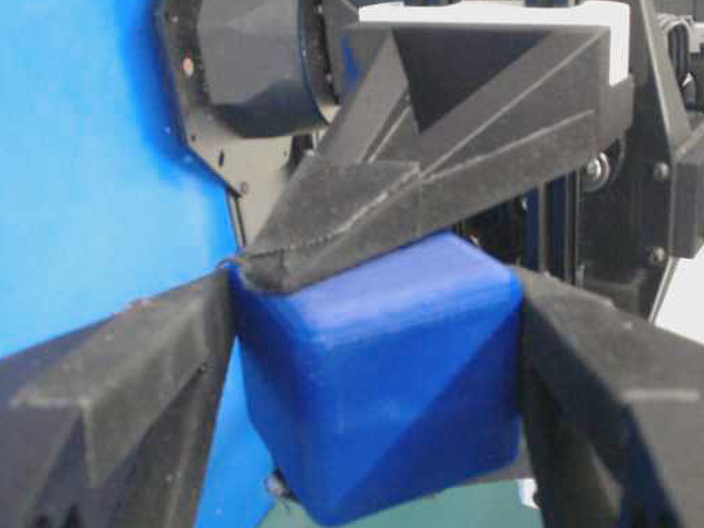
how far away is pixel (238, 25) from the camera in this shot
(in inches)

22 in

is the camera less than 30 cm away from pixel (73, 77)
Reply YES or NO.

NO

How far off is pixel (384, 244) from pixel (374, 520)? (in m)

0.60 m

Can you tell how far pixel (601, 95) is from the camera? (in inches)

7 in

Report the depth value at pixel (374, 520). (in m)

0.71 m

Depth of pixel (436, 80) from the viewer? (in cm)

19 cm

